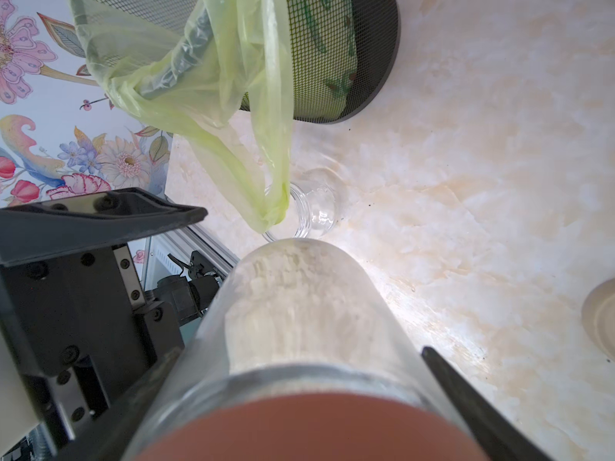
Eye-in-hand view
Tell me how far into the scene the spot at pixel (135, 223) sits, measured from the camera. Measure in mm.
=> 99 millimetres
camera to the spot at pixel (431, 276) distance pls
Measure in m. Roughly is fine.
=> 0.34 metres
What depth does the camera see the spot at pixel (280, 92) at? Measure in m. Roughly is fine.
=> 0.13 metres
